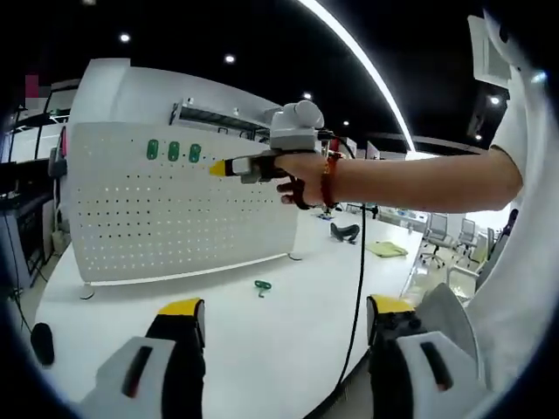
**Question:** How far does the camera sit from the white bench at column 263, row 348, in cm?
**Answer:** 25.4 centimeters

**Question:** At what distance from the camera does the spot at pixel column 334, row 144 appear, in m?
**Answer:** 4.690 meters

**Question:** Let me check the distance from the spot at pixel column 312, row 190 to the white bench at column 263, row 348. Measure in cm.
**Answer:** 27.2 centimeters

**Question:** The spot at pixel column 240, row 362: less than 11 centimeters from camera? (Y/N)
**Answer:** N

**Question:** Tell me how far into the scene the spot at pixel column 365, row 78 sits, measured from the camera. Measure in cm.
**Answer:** 230.5 centimeters

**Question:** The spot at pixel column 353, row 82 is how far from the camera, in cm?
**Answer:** 254.4 centimeters

